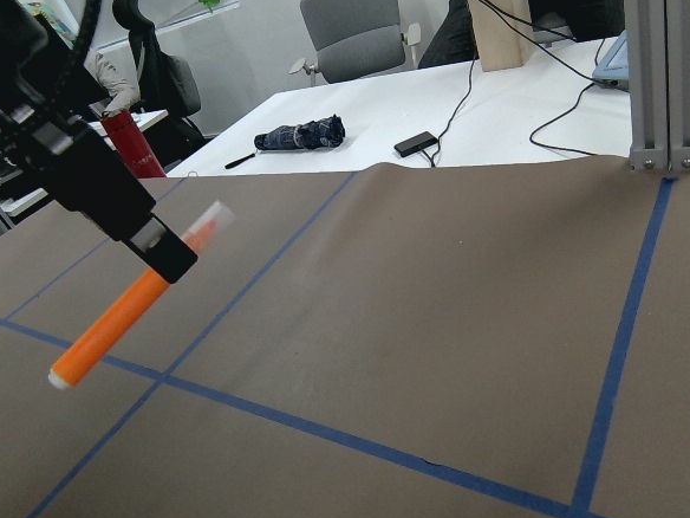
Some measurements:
[request] Depth of pixel (650, 463) from the viewer? (Unit: centimeters) Round it.
[reply] 33 centimetres.
[request] Camera-wise, pixel (266, 117) or pixel (331, 221), which is closer?
[reply] Pixel (331, 221).
[request] Which is farther out, pixel (184, 446) or pixel (551, 201)?
[reply] Pixel (551, 201).
[request] Estimate the true distance between pixel (463, 284) and pixel (588, 34). (Unit: centimeters) Round it.
[reply] 111 centimetres.
[request] Which is further off, pixel (463, 284) or pixel (588, 34)?
[reply] Pixel (588, 34).
[request] how far pixel (650, 463) from pixel (551, 201)
(Unit: centimeters) Round it.
[reply] 31 centimetres.
